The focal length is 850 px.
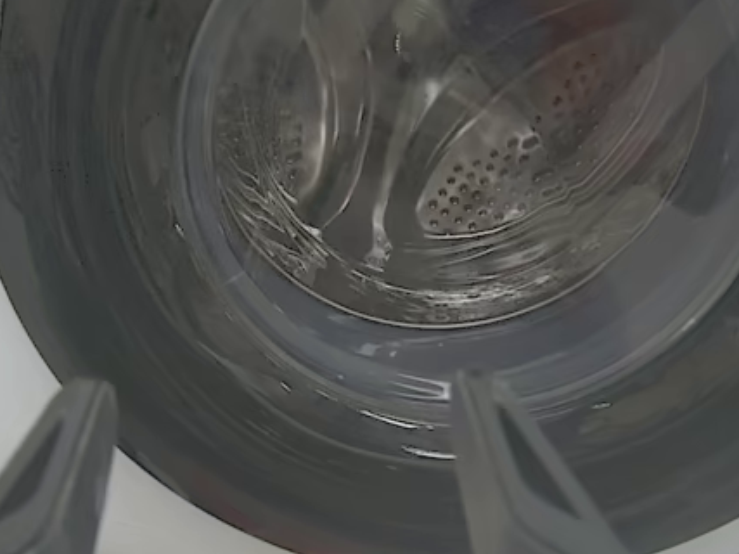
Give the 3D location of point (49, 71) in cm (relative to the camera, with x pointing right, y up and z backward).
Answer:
(-15.2, 9.7, -40.0)

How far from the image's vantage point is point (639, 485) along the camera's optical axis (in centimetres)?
48.6

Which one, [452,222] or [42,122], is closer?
[42,122]

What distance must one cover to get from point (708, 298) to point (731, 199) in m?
0.053

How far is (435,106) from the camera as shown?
472 mm

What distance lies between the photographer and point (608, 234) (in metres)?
0.501

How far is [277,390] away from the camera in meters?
0.494

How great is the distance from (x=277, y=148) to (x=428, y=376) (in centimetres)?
16.7

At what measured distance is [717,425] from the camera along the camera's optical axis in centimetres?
47.1

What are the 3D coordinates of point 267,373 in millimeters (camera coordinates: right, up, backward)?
(-61, -57, -494)

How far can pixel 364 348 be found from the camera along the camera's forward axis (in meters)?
0.536

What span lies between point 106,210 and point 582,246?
0.271 m

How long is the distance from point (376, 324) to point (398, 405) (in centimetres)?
5.6

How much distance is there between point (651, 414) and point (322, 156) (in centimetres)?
23.5

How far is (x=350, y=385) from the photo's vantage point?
1.692 ft

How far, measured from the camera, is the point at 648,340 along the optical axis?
49.3cm

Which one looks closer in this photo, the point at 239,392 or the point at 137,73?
the point at 137,73

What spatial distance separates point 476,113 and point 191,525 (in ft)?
1.071

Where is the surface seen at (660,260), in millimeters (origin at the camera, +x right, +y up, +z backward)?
(165, 9, -499)

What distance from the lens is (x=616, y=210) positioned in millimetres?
491

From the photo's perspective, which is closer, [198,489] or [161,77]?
[161,77]
